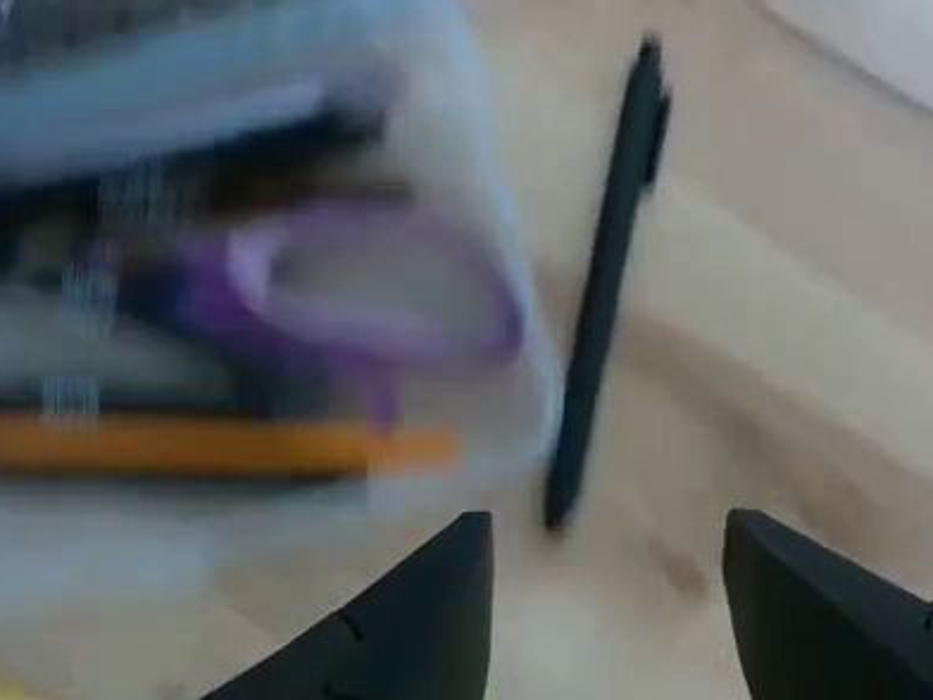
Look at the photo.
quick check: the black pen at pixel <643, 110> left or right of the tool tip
right
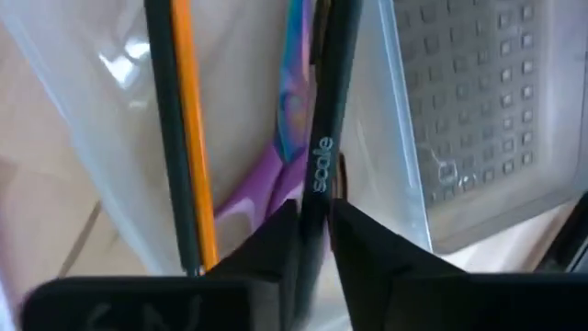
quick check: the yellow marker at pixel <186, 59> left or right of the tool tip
left
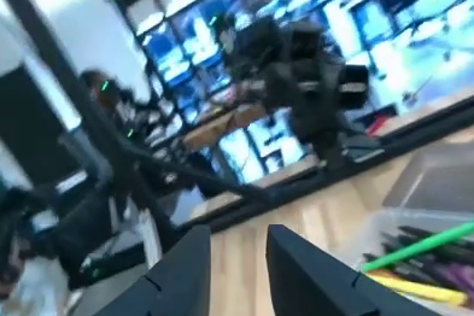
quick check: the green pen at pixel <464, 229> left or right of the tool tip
right
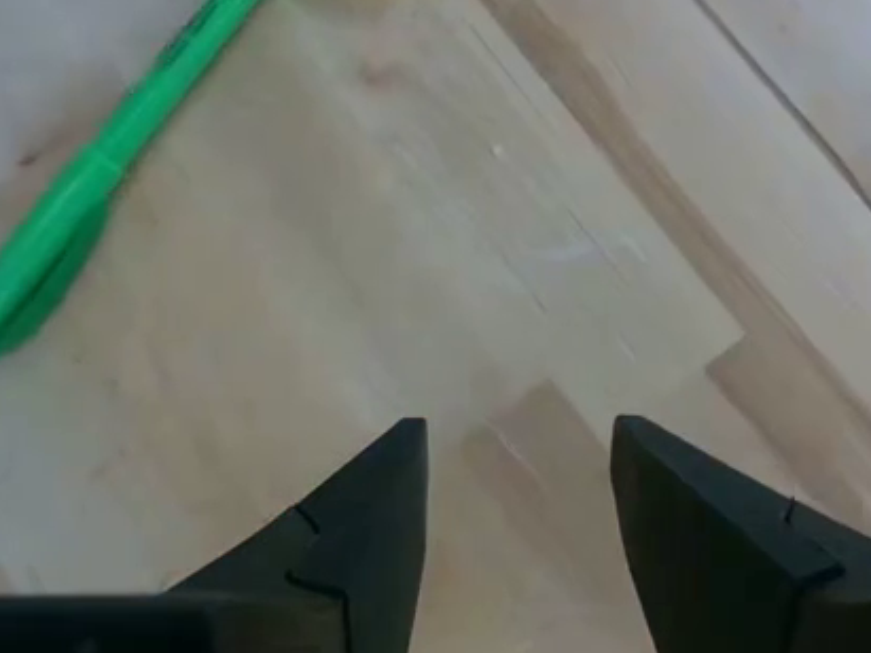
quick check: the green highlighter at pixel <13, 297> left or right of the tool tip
left
